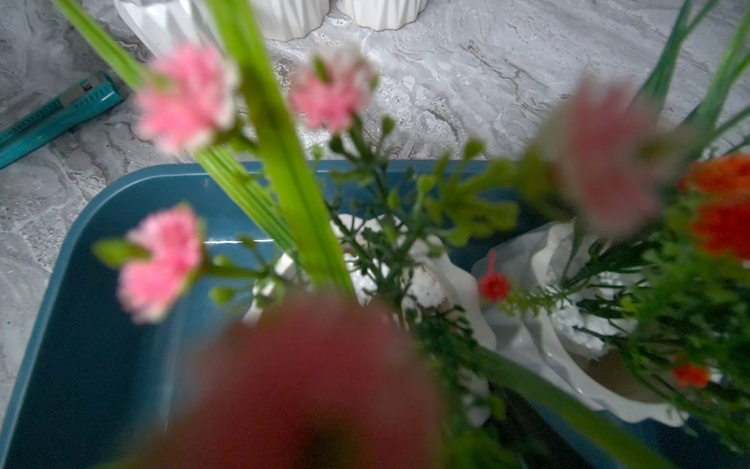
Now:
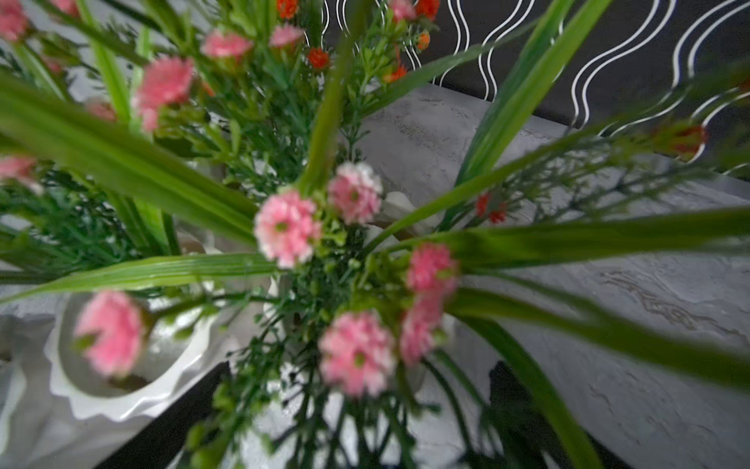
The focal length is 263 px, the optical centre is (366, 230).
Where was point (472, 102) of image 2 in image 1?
out of view
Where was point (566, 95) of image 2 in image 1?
out of view
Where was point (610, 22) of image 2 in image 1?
out of view
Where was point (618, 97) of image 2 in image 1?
out of view
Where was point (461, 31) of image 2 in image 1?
out of view
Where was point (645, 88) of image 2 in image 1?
out of view
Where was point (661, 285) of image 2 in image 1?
out of view
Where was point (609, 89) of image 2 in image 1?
out of view
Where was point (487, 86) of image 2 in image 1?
out of view
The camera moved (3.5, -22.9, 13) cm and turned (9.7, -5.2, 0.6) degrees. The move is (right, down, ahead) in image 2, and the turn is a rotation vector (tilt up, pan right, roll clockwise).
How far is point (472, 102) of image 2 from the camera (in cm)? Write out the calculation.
Same point in image 1: out of view, so can't triangulate
Depth by eye ≈ 25.0 cm
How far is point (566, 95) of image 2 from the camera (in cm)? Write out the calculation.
Same point in image 1: out of view, so can't triangulate
Depth by eye ≈ 23.7 cm
